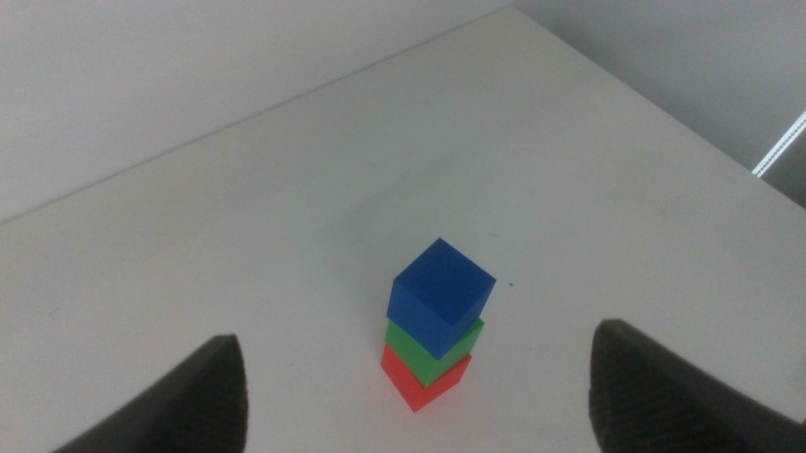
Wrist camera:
[request] 7.7 centimetres of clearance, enough for the blue cube at 443,285? (Y/N)
[reply] Y.
[request] What's the depth to the green cube at 426,366?
[reply] 40 centimetres.
